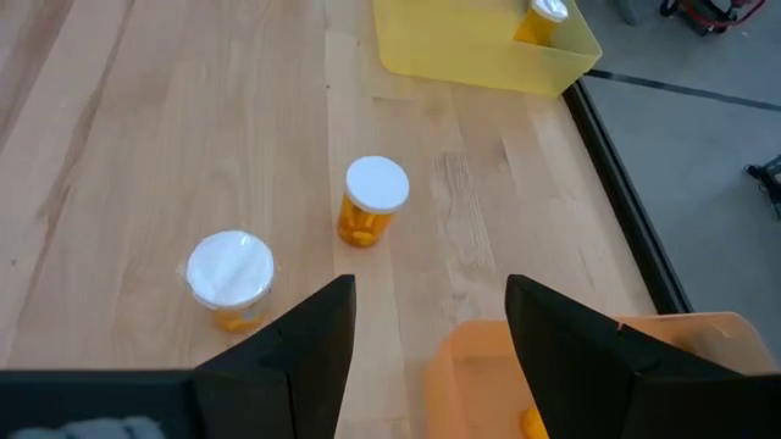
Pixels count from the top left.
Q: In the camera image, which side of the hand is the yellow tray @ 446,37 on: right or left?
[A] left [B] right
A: [B]
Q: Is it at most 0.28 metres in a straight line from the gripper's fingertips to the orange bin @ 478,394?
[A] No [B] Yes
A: [B]
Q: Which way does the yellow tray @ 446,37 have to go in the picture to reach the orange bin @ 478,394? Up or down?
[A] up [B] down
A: [B]
